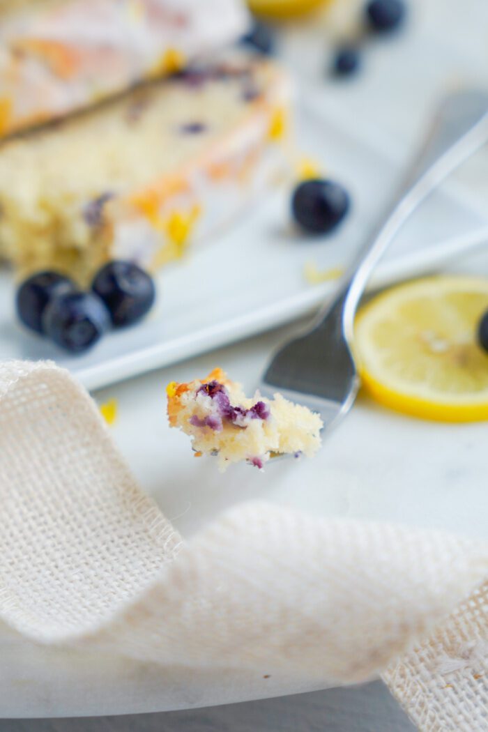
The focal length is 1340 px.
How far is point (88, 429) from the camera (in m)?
0.276
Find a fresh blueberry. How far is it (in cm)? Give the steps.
Pixel: (75, 321)
Edges: (42, 325), (109, 316)
Size in the image = √((109 - 42)² + (325 - 316)²) = 68 px
Real size ≈ 1.6 cm
Depth = focal length × real size / size in the image = 1340 × 1.6 / 68 = 31.5 cm
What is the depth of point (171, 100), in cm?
40.5
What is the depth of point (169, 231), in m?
0.366
